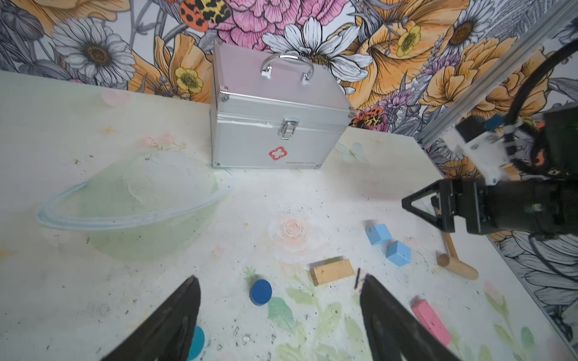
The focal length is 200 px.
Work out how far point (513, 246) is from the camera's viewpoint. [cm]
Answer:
57 centimetres
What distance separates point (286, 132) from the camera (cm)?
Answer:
37 centimetres
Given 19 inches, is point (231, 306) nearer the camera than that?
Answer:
yep
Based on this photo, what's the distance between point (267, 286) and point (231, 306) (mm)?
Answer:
53 millimetres
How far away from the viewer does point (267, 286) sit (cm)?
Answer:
30 centimetres
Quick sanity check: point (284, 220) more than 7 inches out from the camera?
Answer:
yep
